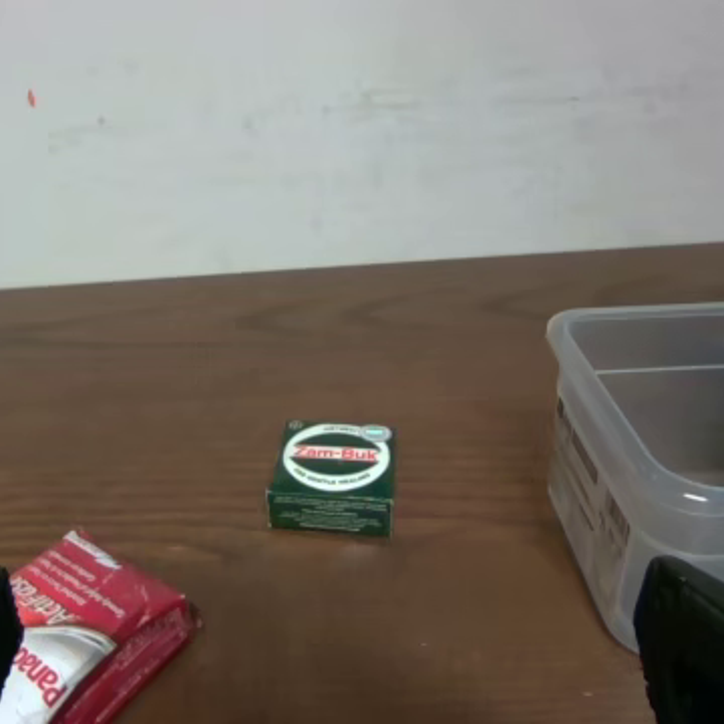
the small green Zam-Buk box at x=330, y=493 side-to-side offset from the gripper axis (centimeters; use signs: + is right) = 1.0
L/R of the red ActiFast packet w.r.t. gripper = left
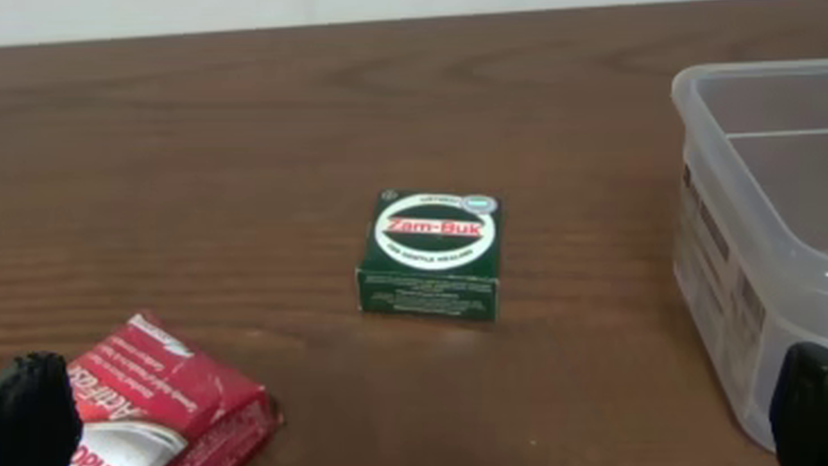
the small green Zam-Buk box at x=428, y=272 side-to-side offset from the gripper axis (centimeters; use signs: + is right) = 1.0
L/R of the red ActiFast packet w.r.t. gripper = left
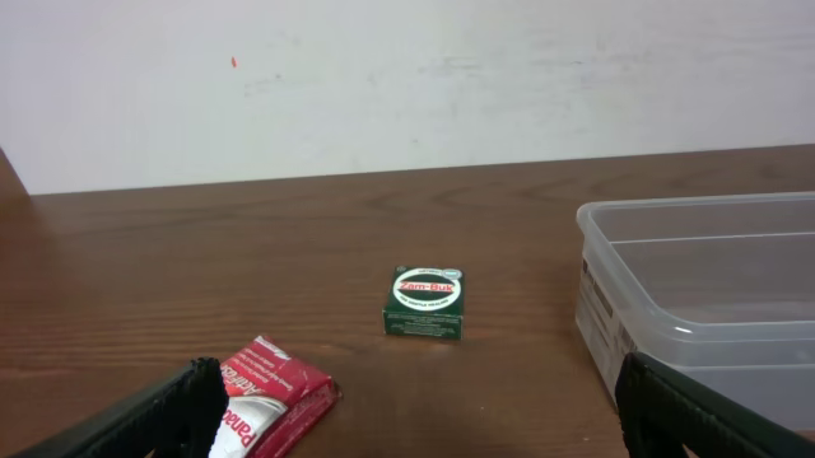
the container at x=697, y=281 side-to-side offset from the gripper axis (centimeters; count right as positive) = 24.1
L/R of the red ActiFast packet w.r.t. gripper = left
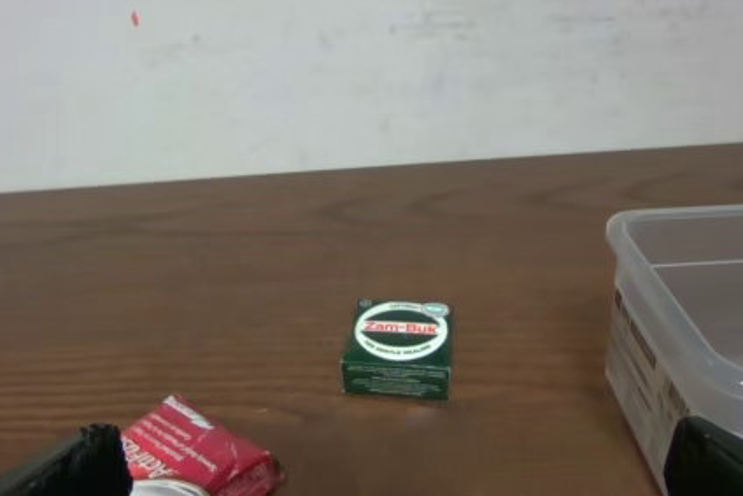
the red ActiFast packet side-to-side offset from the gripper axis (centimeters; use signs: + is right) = -7.7
